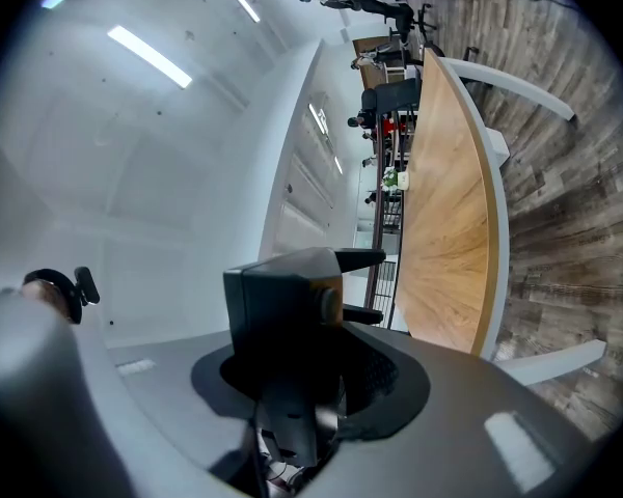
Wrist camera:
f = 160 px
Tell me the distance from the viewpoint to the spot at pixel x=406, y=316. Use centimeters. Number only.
64.3
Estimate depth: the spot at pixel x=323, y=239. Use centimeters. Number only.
685.8
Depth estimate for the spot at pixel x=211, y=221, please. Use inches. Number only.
86.7
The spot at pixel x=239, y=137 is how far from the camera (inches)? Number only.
88.7
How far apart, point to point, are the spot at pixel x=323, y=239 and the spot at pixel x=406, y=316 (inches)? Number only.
246.5
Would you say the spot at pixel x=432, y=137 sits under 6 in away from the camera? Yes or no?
No
